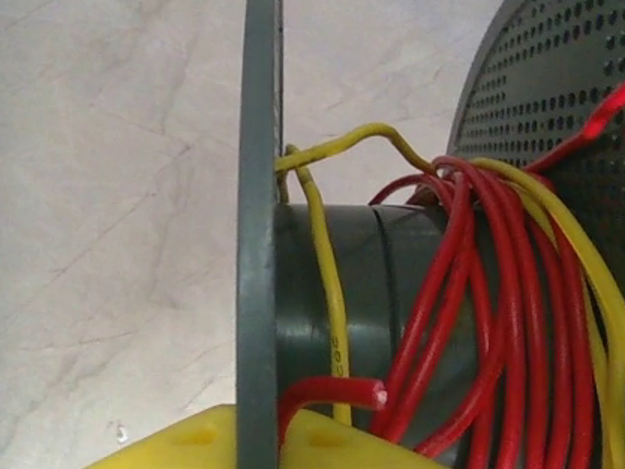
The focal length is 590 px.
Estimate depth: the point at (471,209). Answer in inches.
About 5.3 in.
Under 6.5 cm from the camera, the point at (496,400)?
No.
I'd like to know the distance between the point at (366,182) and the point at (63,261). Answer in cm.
About 18.4 cm.
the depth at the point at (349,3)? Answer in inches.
About 14.8 in.
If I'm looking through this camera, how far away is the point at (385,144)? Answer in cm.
About 37.7 cm.
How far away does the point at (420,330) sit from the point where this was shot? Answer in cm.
About 12.0 cm.
